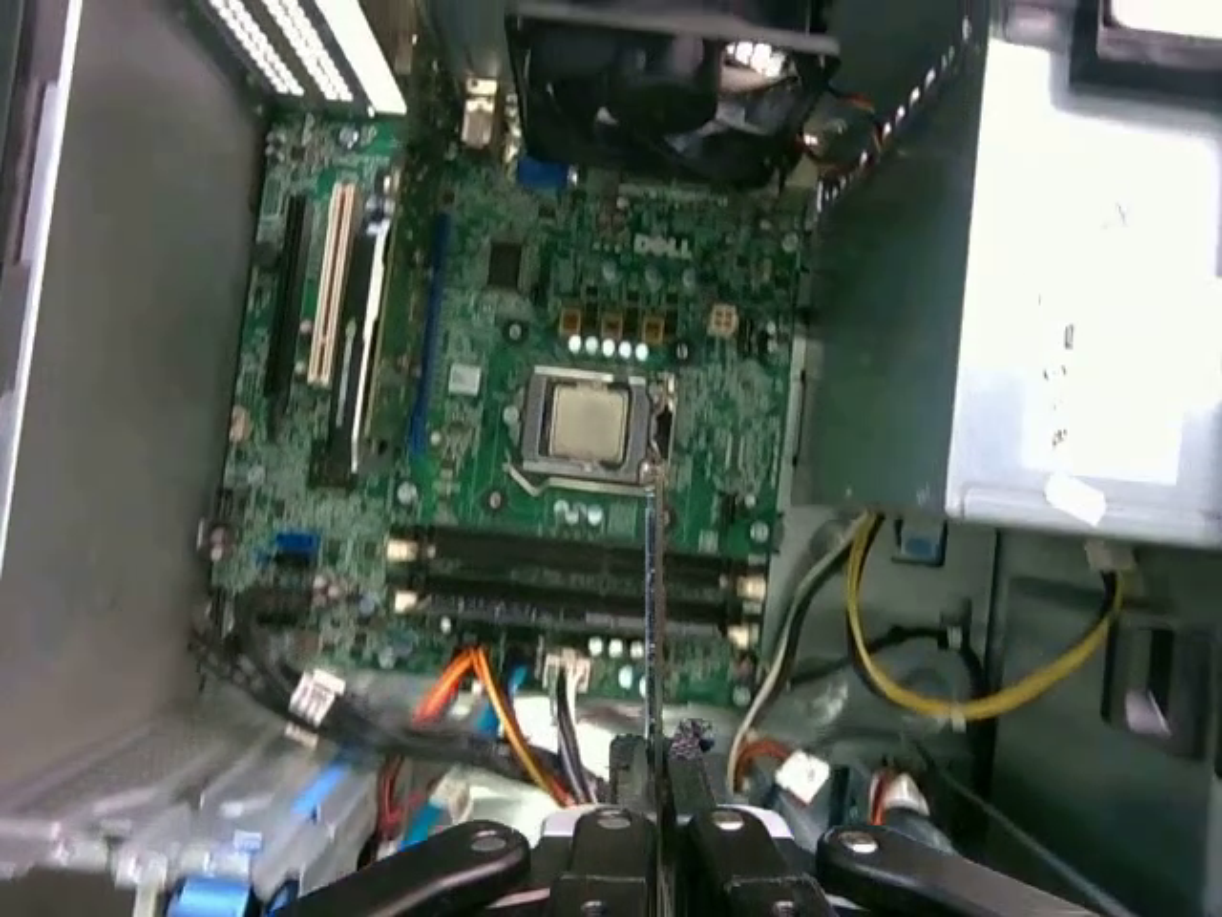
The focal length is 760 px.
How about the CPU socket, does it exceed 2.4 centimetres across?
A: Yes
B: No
A: Yes
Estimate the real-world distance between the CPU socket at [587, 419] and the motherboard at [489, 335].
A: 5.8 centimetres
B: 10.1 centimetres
A: 5.8 centimetres
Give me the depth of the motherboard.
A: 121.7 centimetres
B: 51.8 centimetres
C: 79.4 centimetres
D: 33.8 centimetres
D: 33.8 centimetres
